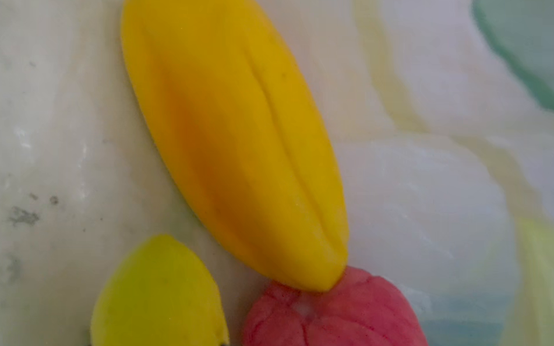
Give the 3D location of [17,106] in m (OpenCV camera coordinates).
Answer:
(-0.082, -0.019, 0.107)

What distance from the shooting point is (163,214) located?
0.15 m

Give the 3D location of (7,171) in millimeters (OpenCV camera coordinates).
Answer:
(-84, 0, 106)

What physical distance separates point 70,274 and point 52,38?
0.251 feet

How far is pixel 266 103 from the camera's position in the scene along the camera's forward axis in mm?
130

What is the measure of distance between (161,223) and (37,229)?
0.05 m

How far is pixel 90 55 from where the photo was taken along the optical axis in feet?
0.41

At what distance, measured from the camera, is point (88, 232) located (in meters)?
0.13

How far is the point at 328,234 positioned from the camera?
15.3 centimetres

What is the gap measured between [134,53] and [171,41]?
14mm

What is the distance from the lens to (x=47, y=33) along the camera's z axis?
112 mm

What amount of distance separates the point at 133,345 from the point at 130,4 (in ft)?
0.32

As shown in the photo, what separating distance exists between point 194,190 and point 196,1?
6.0cm

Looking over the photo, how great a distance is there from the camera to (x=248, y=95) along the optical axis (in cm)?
12.5

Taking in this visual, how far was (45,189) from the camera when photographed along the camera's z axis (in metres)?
0.12

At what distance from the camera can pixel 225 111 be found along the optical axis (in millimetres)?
124

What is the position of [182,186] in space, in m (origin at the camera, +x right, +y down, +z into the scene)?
(-0.035, 0.005, 0.140)
